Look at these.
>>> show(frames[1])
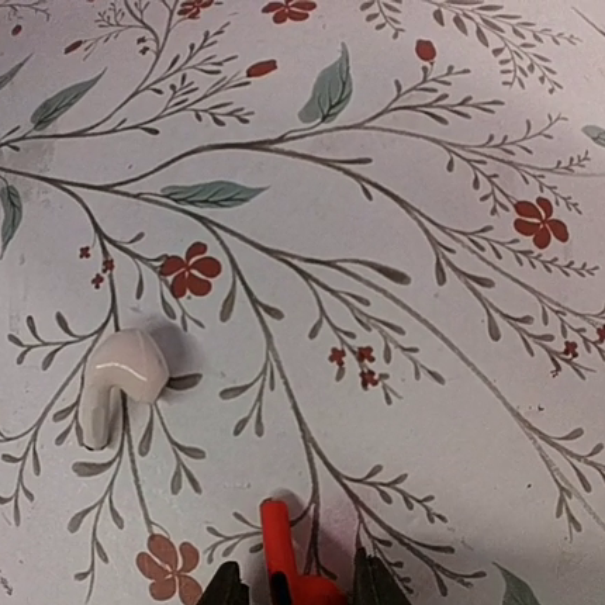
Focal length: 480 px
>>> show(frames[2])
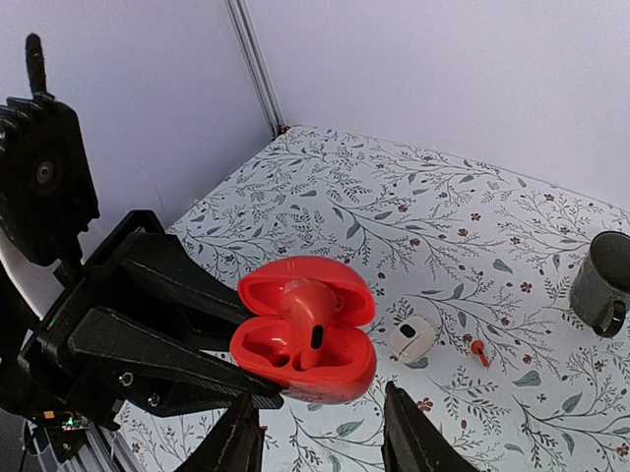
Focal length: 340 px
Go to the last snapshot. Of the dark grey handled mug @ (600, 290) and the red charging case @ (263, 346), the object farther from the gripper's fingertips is the dark grey handled mug.
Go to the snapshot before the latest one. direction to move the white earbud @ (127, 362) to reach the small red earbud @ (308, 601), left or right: right
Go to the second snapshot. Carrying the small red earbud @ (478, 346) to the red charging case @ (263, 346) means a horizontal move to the left in the frame.
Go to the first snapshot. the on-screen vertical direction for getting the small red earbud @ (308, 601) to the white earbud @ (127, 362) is up
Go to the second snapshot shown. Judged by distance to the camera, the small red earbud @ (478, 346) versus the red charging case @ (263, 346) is farther.
